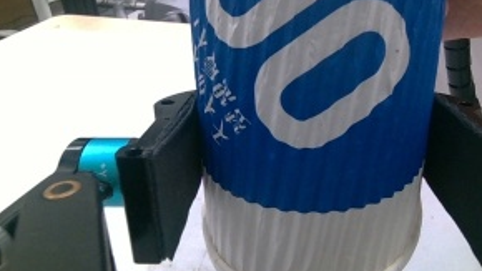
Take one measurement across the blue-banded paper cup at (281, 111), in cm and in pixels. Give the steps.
Real span ≈ 5.4 cm
Edges: (200, 111), (429, 111)
Span in pixels = 429 − 200 = 229 px
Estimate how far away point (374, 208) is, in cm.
8.3
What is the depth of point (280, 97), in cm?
7.3
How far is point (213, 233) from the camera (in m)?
0.10
